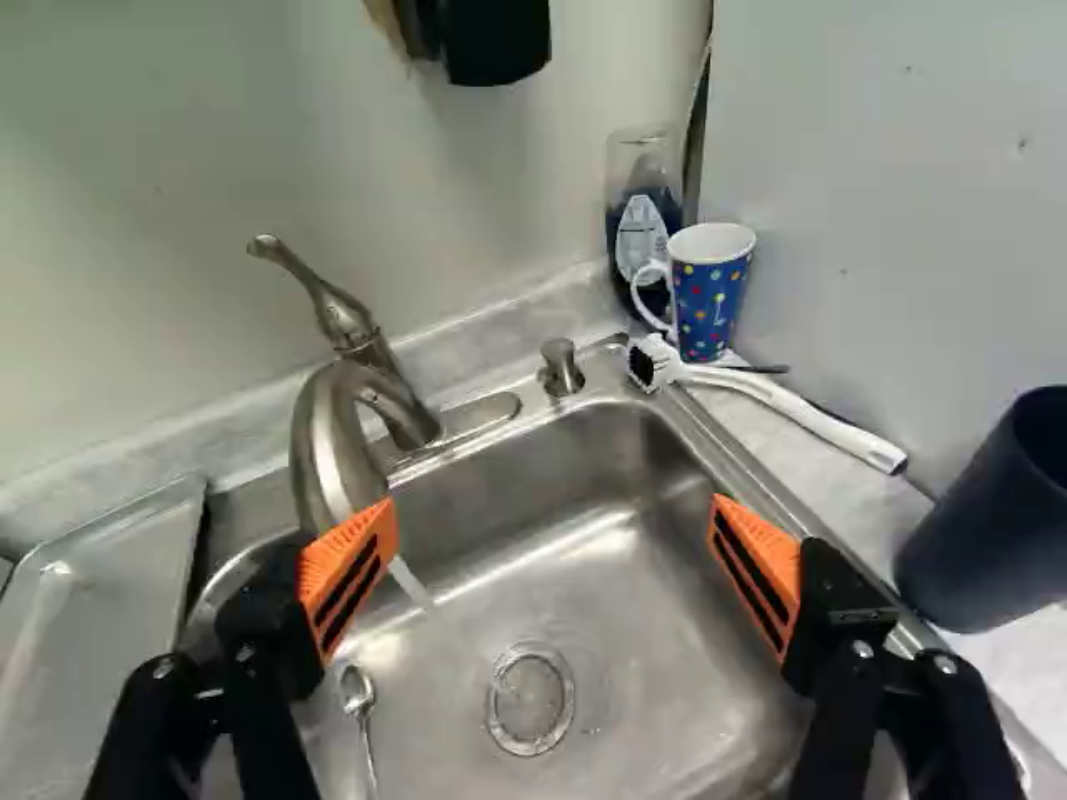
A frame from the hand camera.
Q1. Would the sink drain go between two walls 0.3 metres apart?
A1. yep

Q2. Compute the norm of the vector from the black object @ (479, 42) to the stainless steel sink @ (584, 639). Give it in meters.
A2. 0.612 metres

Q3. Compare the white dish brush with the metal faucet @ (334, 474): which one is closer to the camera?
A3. the metal faucet

